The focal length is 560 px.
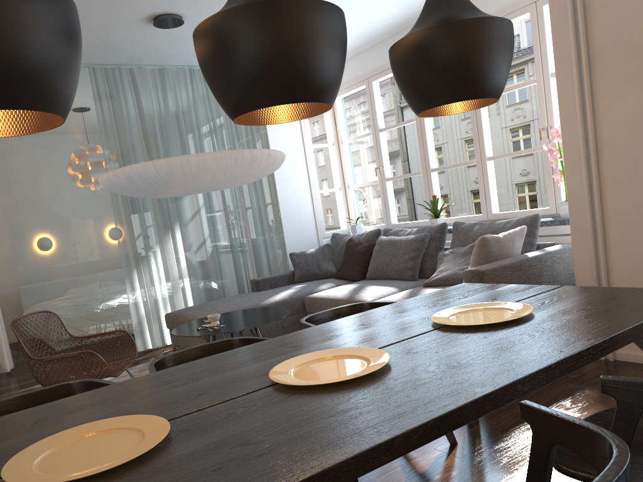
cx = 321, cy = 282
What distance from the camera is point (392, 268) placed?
492 cm

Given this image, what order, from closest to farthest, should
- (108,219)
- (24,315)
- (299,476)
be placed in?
(299,476) → (24,315) → (108,219)

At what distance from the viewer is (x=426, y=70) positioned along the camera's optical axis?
174 centimetres

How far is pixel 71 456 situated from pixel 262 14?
3.62 ft

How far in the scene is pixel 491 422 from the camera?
2713 mm

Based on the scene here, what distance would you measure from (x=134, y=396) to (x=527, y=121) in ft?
211

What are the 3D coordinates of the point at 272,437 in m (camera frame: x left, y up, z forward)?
(0.10, -0.33, 1.18)

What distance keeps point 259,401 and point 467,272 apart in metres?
2.26

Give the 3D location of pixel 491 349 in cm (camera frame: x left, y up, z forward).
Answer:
(-48, -19, 157)

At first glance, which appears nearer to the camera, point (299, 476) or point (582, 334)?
point (299, 476)

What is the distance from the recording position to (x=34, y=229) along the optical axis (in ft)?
15.9

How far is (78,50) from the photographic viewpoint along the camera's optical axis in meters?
1.16

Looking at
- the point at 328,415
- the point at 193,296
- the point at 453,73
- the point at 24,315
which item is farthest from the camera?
the point at 193,296

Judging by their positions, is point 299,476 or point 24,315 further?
point 24,315

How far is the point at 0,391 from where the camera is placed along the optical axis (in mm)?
4916

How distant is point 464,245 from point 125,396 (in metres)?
3.33

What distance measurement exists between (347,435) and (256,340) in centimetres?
117

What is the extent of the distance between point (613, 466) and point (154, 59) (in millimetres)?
5409

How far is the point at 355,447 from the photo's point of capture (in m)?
1.07

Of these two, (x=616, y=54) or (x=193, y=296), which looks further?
(x=193, y=296)

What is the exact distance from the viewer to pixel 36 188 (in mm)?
4866

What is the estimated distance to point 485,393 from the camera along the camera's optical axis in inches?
49.1

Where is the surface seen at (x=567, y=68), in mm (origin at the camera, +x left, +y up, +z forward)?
(-1426, 1243, 3213)
